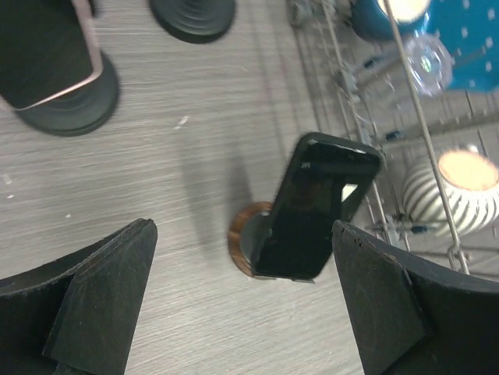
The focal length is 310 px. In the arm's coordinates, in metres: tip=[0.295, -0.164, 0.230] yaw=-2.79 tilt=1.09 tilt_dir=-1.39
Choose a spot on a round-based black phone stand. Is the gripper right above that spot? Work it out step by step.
Round-based black phone stand: at (79, 112)
Spot straight below the gripper: (186, 238)
Offset right in the picture: about -0.117 m
Offset up in the picture: about 0.127 m
Picture right, in the arm's axes = (cos(yaw), sin(yaw)) = (cos(-2.79), sin(-2.79)) = (-0.939, -0.344)
Picture up, in the arm's axes = (-sin(yaw), cos(yaw)) = (0.344, -0.939)
Move = offset right * picture right + offset up * picture up = -0.117 * (-0.939, -0.344) + 0.127 * (0.344, -0.939) = (0.154, -0.079) m
New position = tip + move = (0.295, -0.164) + (0.154, -0.079) = (0.449, -0.243) m
Distance to move = sqrt(0.154^2 + (-0.079)^2) = 0.173 m
Lined up (within 0.02 m)? 0.173 >= 0.02, so no
